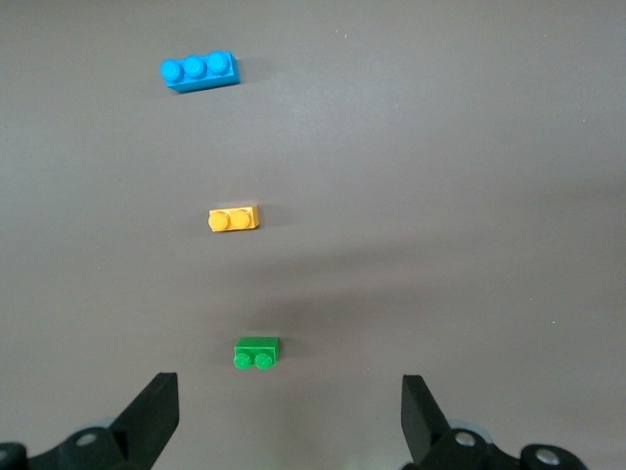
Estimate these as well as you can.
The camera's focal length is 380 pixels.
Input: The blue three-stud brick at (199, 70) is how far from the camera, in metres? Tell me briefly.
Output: 0.499 m, roughly.
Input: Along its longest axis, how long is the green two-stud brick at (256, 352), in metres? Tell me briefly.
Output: Somewhere around 0.068 m.
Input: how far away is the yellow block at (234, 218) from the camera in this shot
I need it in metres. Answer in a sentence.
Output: Its depth is about 0.535 m.
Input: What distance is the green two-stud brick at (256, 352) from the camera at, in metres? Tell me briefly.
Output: Estimated at 0.576 m.
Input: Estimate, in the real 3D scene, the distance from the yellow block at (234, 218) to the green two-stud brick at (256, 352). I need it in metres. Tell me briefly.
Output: Roughly 0.206 m.
